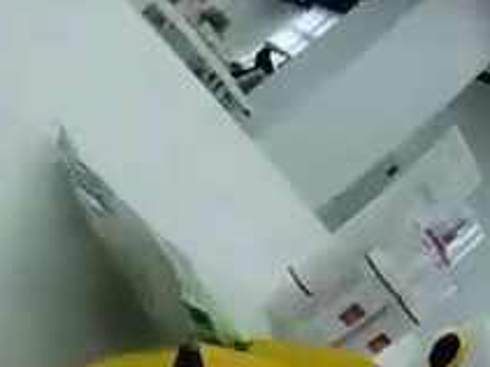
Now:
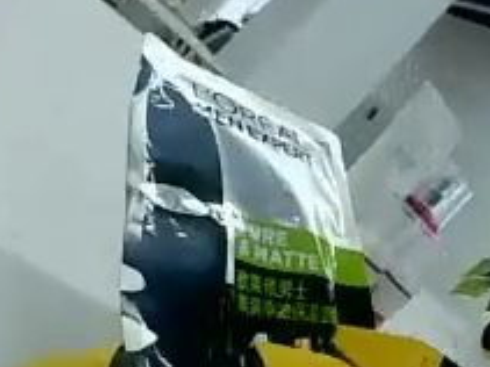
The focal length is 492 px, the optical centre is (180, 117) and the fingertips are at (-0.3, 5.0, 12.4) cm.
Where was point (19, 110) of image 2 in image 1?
[83, 104]
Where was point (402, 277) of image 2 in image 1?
[411, 302]
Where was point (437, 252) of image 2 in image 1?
[446, 284]
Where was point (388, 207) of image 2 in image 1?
[407, 237]
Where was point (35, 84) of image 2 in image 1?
[96, 85]
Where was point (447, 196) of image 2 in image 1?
[461, 235]
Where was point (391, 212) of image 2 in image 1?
[409, 241]
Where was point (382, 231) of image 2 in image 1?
[398, 256]
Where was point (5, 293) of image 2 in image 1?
[65, 251]
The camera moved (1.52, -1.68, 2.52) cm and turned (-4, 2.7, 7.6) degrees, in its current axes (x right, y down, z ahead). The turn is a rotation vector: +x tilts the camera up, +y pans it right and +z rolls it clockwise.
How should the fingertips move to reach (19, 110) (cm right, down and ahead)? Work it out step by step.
Same point in image 1: (83, 104)
Lens distortion: too large to triangulate
Depth ≈ 28.1 cm
Right of the camera ≈ -9.6 cm
Down from the camera ≈ -0.4 cm
Offset = (right, down, depth) - fingertips = (-9.6, -0.4, 28.1) - (-0.3, 5.0, 12.4) = (-9.3, -5.4, 15.7) cm
Between the fingers? no
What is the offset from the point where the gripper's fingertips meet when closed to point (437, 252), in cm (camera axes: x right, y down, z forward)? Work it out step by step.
Same point in image 1: (446, 284)
Lens distortion: too large to triangulate
Depth ≈ 27.6 cm
Right of the camera ≈ 16.4 cm
Down from the camera ≈ 8.6 cm
Offset = (right, down, depth) - fingertips = (16.4, 8.6, 27.6) - (-0.3, 5.0, 12.4) = (16.7, 3.6, 15.2) cm
Between the fingers? no
